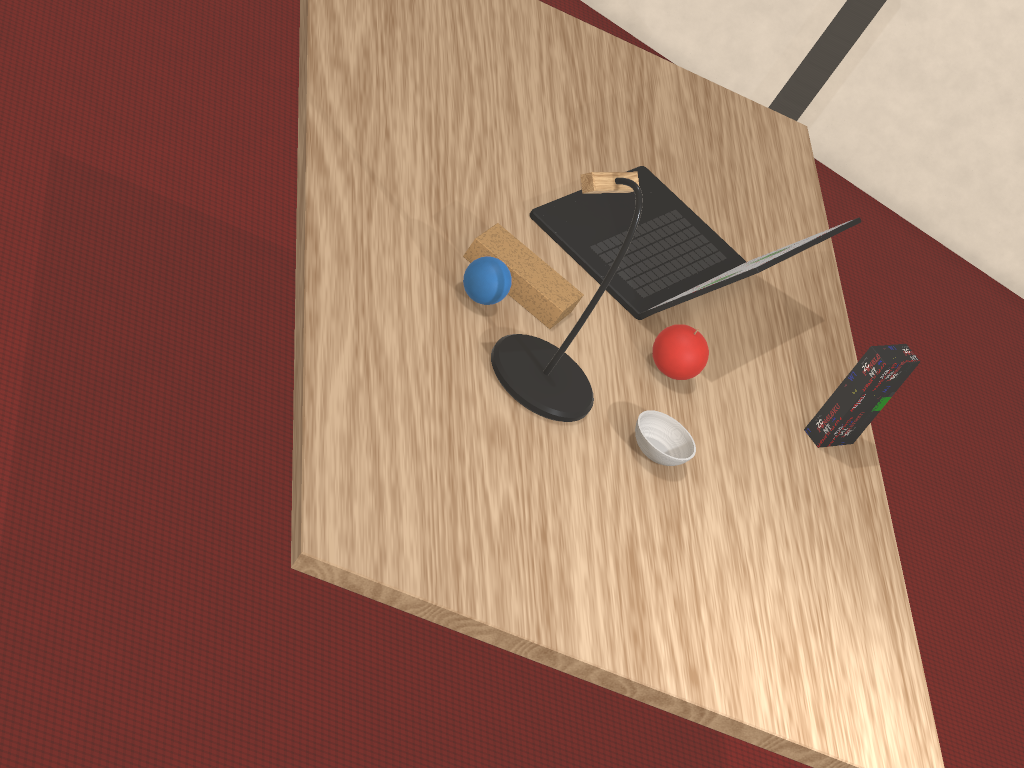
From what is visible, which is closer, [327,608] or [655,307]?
[655,307]

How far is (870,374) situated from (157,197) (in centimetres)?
170.4

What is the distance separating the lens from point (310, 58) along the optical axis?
4432 mm

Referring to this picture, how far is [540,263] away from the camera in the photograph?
4279mm

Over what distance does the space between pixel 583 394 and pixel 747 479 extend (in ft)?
0.906

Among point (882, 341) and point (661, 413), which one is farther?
point (882, 341)

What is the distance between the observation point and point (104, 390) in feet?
16.531

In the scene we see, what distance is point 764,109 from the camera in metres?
5.084

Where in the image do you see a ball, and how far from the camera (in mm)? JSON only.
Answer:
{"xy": [487, 280], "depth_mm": 4147}

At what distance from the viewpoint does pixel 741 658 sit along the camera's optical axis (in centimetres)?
390.8

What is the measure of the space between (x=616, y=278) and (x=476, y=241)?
0.267m

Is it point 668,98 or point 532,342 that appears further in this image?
point 668,98

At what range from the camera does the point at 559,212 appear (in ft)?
14.634

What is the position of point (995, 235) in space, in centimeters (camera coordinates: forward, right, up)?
(699.9, 111.4, 34.2)

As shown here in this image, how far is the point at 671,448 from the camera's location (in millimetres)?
4167

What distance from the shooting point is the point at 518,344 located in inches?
162.77

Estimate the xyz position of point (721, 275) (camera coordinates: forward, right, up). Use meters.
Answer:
(4.507, 0.311, 0.161)

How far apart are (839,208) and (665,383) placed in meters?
2.691
